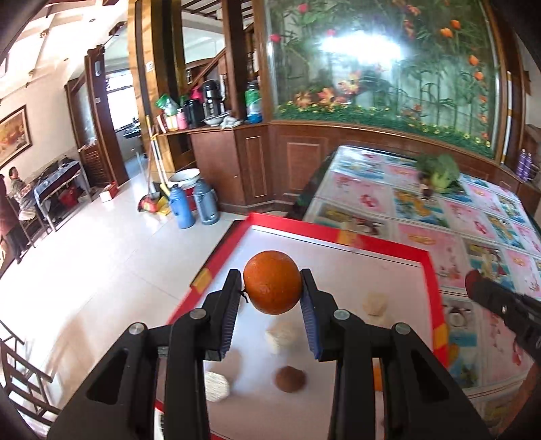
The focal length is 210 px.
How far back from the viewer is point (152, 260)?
1.34 metres

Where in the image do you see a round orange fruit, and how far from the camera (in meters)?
[272, 287], 0.099 meters

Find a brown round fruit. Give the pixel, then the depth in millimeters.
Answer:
(290, 378), 125 millimeters

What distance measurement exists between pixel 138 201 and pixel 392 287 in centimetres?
261.1

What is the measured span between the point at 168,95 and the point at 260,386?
6.908 feet

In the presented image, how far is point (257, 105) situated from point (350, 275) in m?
1.37

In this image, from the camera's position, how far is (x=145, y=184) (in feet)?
8.46

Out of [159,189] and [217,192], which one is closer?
[217,192]

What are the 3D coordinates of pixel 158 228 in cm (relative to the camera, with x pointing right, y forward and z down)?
(-96.3, 165.8, 4.9)

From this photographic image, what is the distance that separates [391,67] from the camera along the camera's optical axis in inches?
33.93

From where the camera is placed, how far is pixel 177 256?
136.7 cm

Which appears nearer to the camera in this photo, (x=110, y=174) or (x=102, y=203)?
(x=102, y=203)

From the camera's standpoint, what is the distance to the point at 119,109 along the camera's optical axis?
3224 mm

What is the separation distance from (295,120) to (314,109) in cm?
15.7

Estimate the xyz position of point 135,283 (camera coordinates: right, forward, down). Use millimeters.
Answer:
(-900, 1160, 404)

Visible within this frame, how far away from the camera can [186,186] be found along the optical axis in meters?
1.57

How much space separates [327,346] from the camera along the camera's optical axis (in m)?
0.06

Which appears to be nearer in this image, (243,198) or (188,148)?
(243,198)

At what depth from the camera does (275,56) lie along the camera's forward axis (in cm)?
109.4
